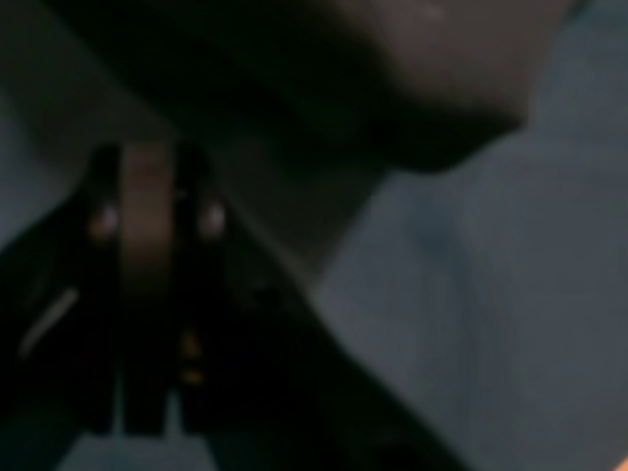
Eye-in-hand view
Q1. Depth reading at point (607, 283) (inches)? Return JSON.
A1. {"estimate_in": 7.9}

Q2. Estimate depth: point (506, 121). In inches, please. Return JSON.
A2. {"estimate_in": 5.1}

Q3. So how far away from us is point (425, 408) in this picture (inches)? Return JSON.
A3. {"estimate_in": 7.2}

Q4. Is it point (237, 127) or point (487, 36) that's closer to the camera? Return JSON.
A4. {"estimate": "point (487, 36)"}

Q5. Give the depth of point (454, 358) relative to the camera. In inches, please. Return JSON.
A5. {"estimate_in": 7.3}

Q6. How far away does point (511, 281) sit from the point where this was shot (inches)? Return JSON.
A6. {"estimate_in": 7.5}

Q7. I'd like to know the distance between point (607, 283) and point (454, 358). In inches, please. Return JSON.
A7. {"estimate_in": 1.9}

